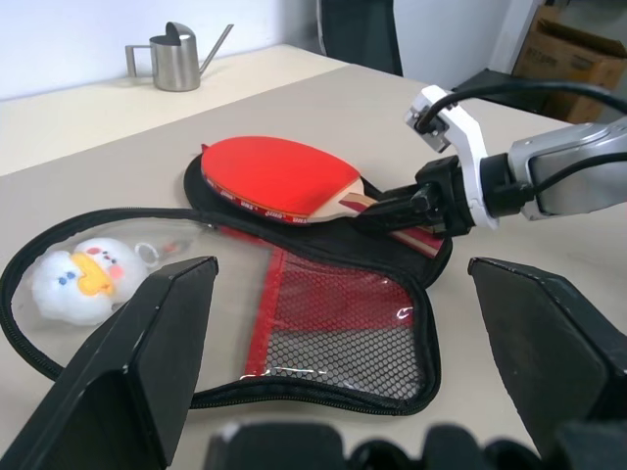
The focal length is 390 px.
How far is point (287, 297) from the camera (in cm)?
28.6
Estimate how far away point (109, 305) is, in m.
0.242
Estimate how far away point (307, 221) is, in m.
0.342
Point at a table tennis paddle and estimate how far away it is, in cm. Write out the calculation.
Pixel: (288, 181)
Endpoints: (203, 155), (368, 206)
Span in pixels = sqrt((368 - 203)^2 + (206 - 155)^2) = 173 px
Real span: about 17.3 cm
Depth = focal length * real span / span in pixels = 390 * 17.3 / 173 = 39.0 cm
